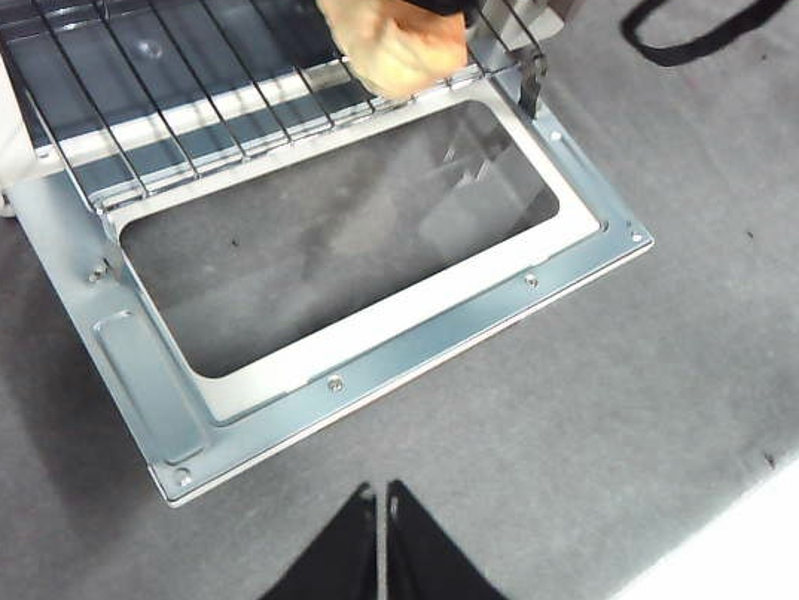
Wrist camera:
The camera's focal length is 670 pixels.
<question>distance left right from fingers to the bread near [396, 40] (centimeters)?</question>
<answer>It comes to 0.6 cm to the right.</answer>
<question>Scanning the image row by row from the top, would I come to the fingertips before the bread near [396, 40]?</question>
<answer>Nope.</answer>
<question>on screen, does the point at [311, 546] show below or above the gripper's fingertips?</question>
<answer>In the 2D image, the point at [311, 546] is below the gripper's fingertips.</answer>
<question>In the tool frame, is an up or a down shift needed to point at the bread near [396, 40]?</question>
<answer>It's up in the gripper's frame.</answer>
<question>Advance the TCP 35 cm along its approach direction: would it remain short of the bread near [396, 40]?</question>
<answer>Nope</answer>
